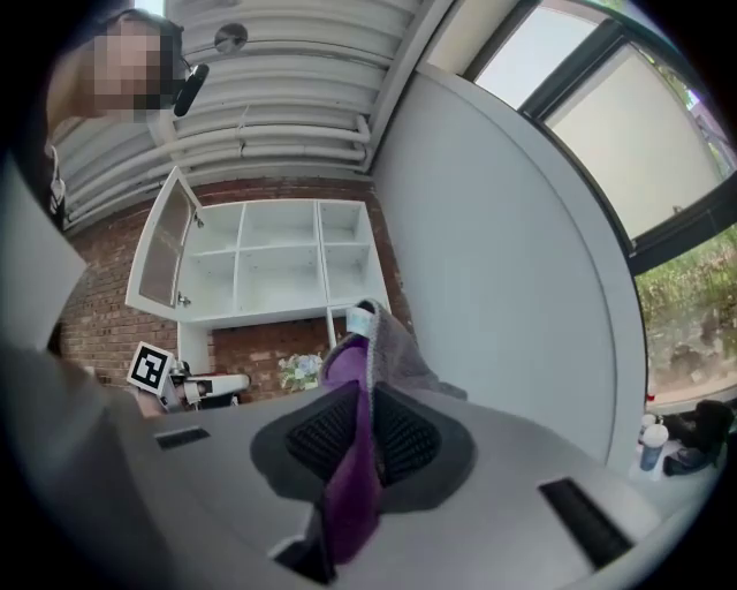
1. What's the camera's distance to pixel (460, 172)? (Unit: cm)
68.2 cm
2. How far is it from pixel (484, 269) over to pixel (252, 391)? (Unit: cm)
131.5 cm
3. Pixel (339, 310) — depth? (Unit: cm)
81.5 cm
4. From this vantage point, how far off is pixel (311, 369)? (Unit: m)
0.722 m
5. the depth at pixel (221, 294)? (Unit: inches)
31.6 in
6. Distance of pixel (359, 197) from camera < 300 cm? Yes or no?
yes
